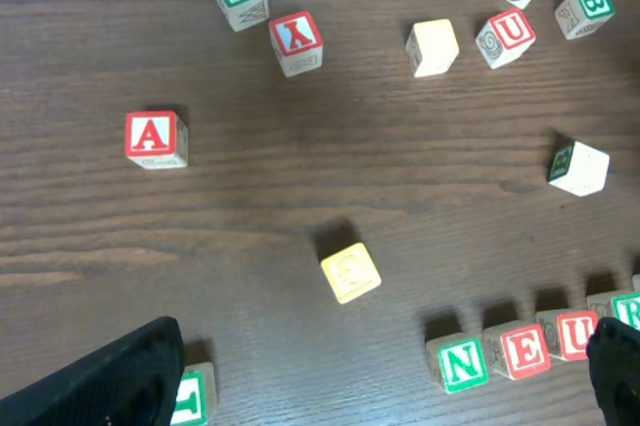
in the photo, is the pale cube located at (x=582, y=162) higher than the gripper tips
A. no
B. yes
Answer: B
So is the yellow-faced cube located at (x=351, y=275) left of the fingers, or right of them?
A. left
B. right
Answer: A
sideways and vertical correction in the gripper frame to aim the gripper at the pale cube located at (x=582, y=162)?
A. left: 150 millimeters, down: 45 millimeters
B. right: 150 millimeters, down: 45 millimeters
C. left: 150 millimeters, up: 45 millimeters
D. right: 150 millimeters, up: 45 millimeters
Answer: B
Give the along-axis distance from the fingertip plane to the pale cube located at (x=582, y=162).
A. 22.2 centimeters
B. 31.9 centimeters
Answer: A
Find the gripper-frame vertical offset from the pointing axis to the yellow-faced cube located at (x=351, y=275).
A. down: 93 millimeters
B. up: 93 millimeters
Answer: A
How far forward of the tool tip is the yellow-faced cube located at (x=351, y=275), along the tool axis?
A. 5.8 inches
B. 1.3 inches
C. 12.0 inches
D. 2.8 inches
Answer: A
